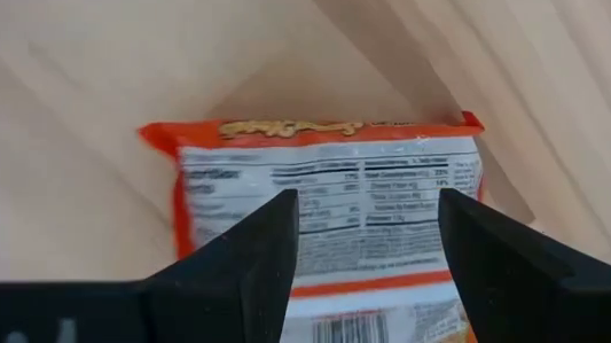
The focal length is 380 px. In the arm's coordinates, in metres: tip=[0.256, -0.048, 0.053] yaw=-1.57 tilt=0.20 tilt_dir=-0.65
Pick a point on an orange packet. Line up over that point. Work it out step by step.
Orange packet: pixel (330, 200)
Going straight down, the gripper lands at: (353, 167)
Gap right in the image ≈ -0.009 m
Gap up in the image ≈ -0.012 m
Image right, in the arm's axes = (cos(yaw), sin(yaw)) = (cos(-1.57), sin(-1.57)) = (0.001, -1.000)
Image up, in the arm's axes = (-sin(yaw), cos(yaw)) = (1.000, 0.001)
Move = gap right · image right + gap up · image up = -0.009 · (0.001, -1.000) + (-0.012) · (1.000, 0.001) = (-0.012, 0.009) m
New position = tip + move = (0.256, -0.048) + (-0.012, 0.009) = (0.244, -0.039) m
Distance to move = √((-0.012)² + 0.009²) = 0.015 m
Lined up to begin with (within 0.02 m)? 0.015 < 0.02, so yes
